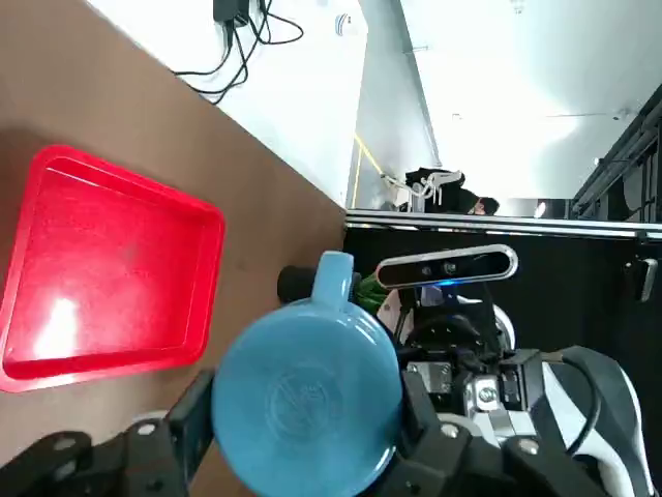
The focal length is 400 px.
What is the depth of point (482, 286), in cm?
27.6
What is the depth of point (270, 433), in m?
0.126
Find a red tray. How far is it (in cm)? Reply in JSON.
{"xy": [111, 284], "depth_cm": 53.3}
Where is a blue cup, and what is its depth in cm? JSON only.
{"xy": [306, 399], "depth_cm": 12.6}
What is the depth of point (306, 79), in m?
1.029
